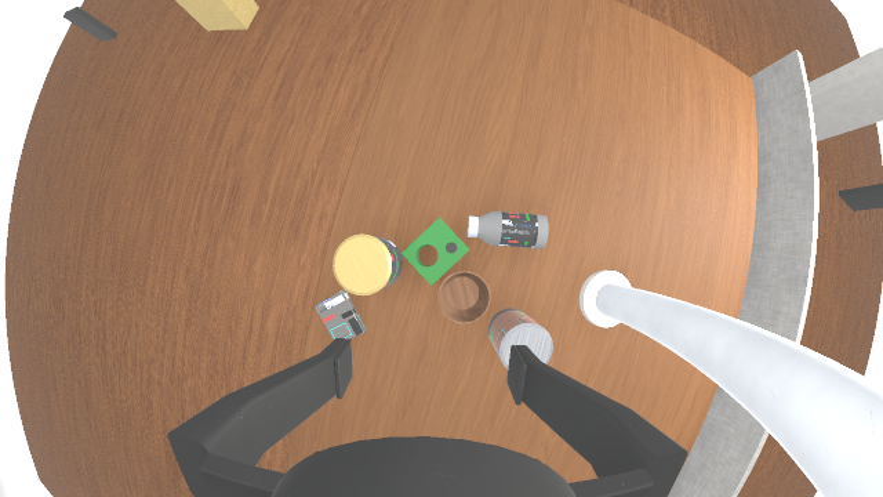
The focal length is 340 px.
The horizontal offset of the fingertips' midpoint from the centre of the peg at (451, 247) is 5.4 centimeters.
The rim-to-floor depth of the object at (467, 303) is 5.2 centimeters.
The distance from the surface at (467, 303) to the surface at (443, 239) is 10.5 centimeters.
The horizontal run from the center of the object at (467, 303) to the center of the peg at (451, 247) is 6.8 centimeters.
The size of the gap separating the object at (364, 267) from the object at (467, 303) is 6.0 centimeters.
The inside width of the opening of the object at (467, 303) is 6.6 centimeters.
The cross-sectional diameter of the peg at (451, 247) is 1.5 centimeters.
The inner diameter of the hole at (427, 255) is 3.0 centimeters.
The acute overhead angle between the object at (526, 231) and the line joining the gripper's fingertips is 1 degree.
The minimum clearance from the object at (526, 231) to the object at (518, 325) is 9.1 centimeters.
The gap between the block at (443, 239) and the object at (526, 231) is 1.1 centimeters.
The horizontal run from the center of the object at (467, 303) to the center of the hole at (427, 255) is 7.4 centimeters.
